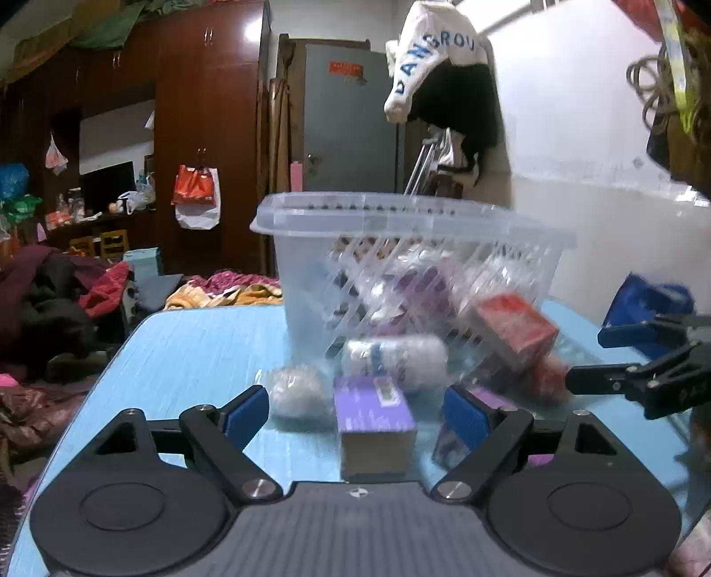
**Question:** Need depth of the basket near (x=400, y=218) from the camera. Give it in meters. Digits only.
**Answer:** 0.209

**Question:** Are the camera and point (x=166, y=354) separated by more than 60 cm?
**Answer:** no

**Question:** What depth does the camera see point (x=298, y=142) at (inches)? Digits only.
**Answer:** 92.8

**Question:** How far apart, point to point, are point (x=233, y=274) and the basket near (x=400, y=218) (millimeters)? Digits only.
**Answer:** 1109

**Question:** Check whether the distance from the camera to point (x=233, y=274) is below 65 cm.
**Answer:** no

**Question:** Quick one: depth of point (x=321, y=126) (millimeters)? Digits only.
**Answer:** 2290

